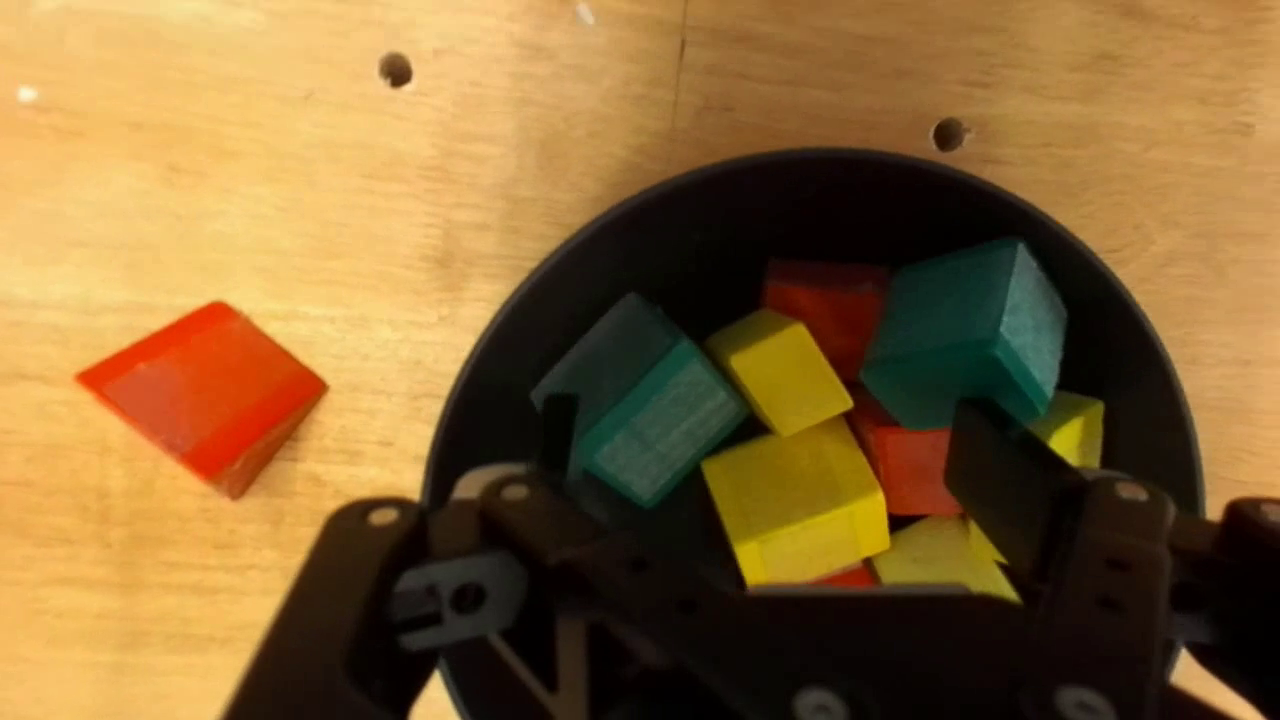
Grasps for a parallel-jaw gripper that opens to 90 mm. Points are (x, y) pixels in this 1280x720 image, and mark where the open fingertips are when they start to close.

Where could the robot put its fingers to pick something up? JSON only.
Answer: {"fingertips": [[163, 278], [261, 525]]}

